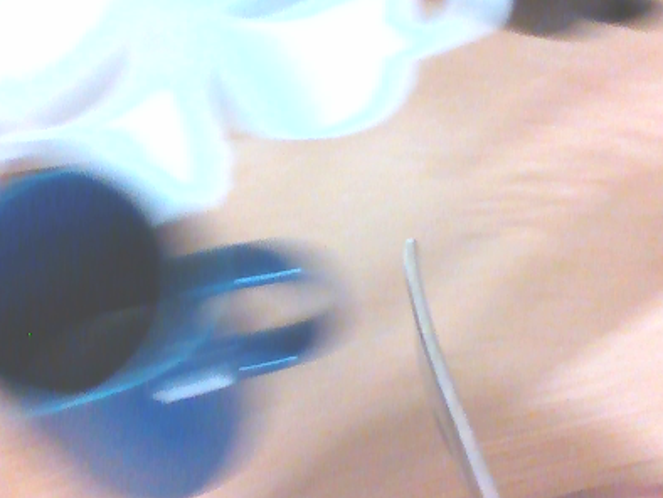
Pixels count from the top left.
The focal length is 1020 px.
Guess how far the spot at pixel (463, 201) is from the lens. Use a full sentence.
Measured from the camera, the spot at pixel (463, 201) is 0.378 m away.

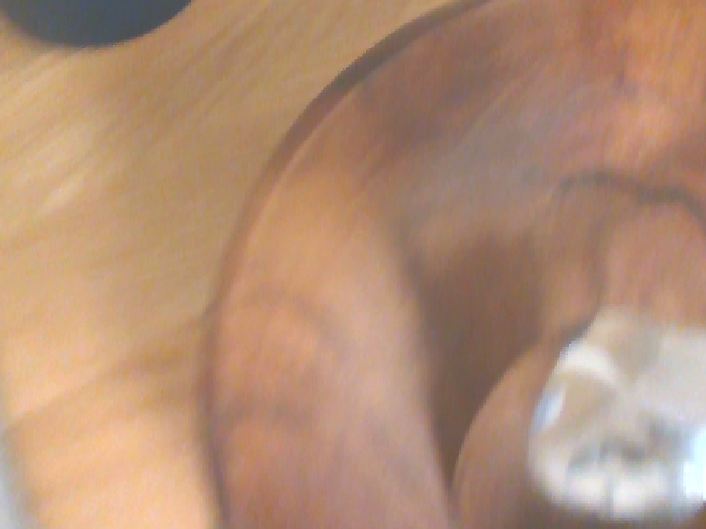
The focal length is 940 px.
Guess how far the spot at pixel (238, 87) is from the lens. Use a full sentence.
Measured from the camera, the spot at pixel (238, 87) is 0.274 m away.

